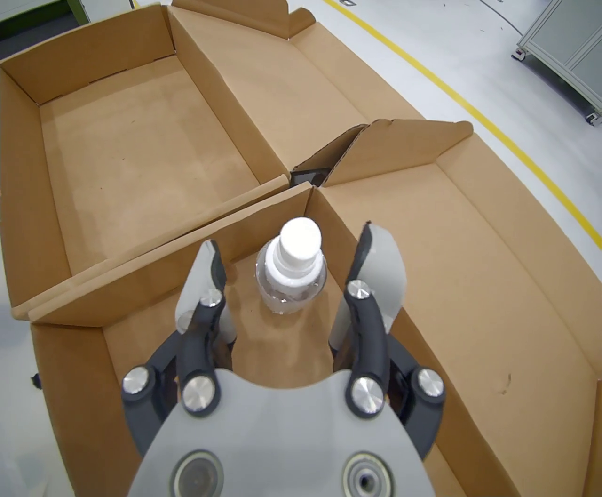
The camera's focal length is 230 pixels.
- When you look at this picture and think about how far things are from the camera, which would you say is nearer, point (188, 116) or point (284, 241)?
- Point (284, 241).
- What's the depth to point (487, 84), in cm?
- 148 cm.
- Find the distance between point (140, 75) and the camera. Give it in cm.
- 30 cm.
- How far do you reckon point (140, 75) is from point (464, 191), in cm?
- 46 cm.
- Distance from camera to point (464, 191): does it exceed 59 cm?
- No.
- Is point (147, 235) nearer than 50 cm to the camera or not?
- Yes.
- please estimate depth for point (450, 342)
Give it in cm.
- 15 cm.
